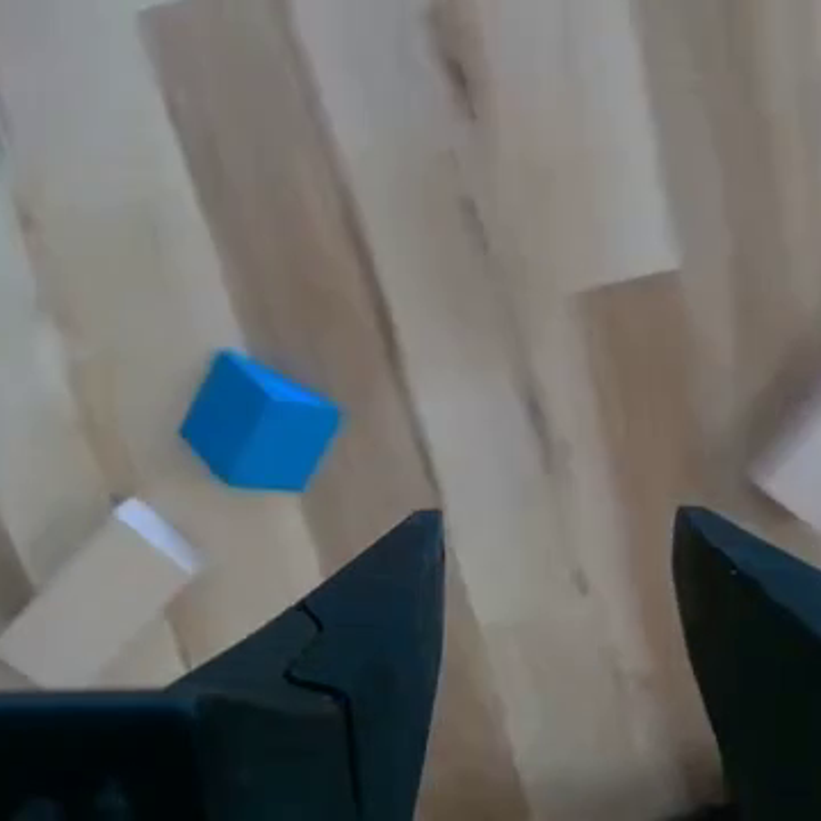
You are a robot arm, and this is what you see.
If a cursor that belongs on the plain tan block located at column 110, row 591 sat on the small blue cube located at column 263, row 423 instead, which way would it be off, left or right?
A. left
B. right
B. right
If this image were a map with north pointing up, which of the plain tan block located at column 110, row 591 or the small blue cube located at column 263, row 423 would lie further north?
A. the small blue cube
B. the plain tan block
A. the small blue cube
Hand placement for shoving the plain tan block located at column 110, row 591 away from the gripper: left or right side of it, from the camera's view?
A. left
B. right
B. right
From the middle of the image, which direction, right or left, should a sideways sweep go so that it meets the small blue cube located at column 263, row 423 on its way to the border?
A. right
B. left
B. left
If this photo were flipped upside down, would the small blue cube located at column 263, row 423 appear above the plain tan block located at column 110, row 591?
A. no
B. yes
A. no
